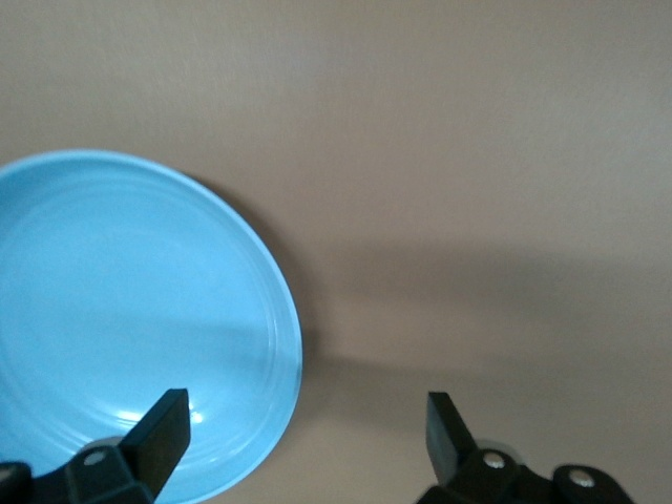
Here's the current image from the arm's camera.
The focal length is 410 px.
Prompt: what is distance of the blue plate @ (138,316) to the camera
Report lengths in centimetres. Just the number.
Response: 22.4

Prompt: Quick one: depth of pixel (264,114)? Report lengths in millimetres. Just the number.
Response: 202

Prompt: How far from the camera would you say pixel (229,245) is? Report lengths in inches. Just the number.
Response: 8.3

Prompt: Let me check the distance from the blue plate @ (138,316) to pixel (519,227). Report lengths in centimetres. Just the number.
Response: 21.1

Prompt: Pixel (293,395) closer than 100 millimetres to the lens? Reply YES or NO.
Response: NO

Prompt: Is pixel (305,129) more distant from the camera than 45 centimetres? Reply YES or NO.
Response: NO

